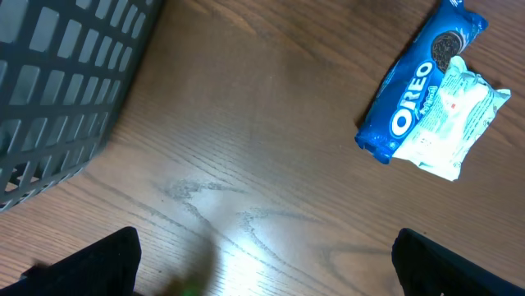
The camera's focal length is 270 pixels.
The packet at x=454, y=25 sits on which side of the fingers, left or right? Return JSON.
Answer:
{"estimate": "right"}
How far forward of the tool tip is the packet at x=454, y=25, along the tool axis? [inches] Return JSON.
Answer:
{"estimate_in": 9.5}
